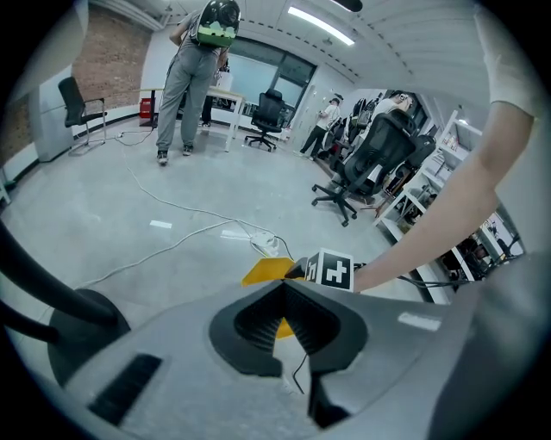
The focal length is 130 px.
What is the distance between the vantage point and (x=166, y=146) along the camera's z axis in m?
0.888

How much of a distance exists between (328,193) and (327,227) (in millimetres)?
553

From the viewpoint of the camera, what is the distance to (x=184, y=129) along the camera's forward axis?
1.013m

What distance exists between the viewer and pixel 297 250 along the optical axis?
82.2cm

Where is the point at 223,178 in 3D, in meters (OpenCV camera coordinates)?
(-0.477, -0.380, 1.122)

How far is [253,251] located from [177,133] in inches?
93.46

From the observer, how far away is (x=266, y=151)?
7.339ft

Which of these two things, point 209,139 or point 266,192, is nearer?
point 266,192

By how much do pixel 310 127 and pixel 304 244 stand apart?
3.528 meters

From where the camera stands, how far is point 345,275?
18.4 cm

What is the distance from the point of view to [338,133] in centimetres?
325.7

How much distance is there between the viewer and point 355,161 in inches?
36.57

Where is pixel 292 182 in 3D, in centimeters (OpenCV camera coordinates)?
(21.7, -47.1, 159.6)

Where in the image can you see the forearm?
[430,232]

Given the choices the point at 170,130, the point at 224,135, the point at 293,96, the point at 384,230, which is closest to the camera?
the point at 170,130

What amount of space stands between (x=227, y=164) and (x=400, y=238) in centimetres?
237.8

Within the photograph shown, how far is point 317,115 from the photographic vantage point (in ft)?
9.227

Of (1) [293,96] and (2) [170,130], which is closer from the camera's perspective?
(2) [170,130]
